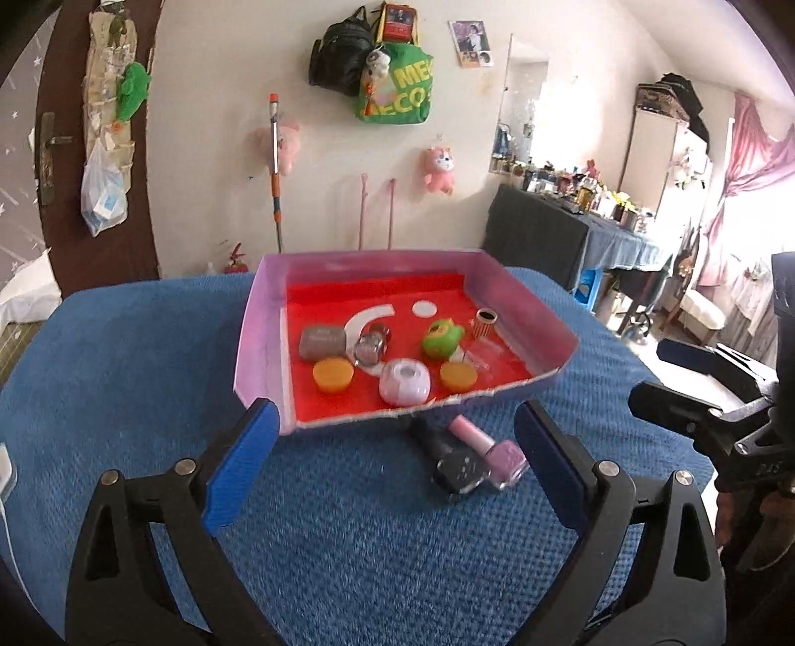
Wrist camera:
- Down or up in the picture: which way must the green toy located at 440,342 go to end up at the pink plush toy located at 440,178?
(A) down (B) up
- (B) up
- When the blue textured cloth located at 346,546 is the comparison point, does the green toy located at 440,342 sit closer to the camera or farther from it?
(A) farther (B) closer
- (A) farther
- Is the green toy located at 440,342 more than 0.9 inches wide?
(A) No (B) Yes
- (B) Yes
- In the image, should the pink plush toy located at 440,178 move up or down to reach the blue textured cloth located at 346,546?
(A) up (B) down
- (B) down
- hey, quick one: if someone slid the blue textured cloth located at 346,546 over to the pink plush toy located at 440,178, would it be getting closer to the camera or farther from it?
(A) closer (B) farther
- (B) farther
